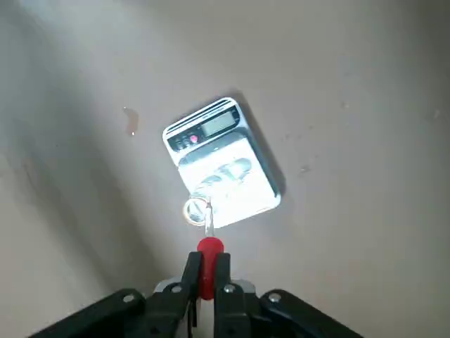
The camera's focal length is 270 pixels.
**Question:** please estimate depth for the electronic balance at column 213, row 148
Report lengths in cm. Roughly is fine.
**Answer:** The camera is 46 centimeters from the electronic balance at column 213, row 148.

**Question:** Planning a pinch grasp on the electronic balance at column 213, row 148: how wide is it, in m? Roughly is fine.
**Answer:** roughly 0.15 meters

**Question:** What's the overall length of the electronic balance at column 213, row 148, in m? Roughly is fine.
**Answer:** Looks like 0.21 meters.

